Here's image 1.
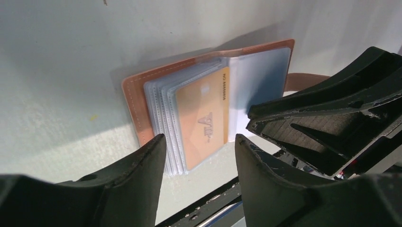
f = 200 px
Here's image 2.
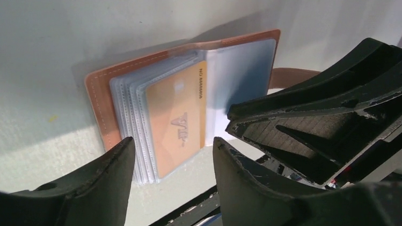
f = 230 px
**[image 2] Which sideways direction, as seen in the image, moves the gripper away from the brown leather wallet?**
left

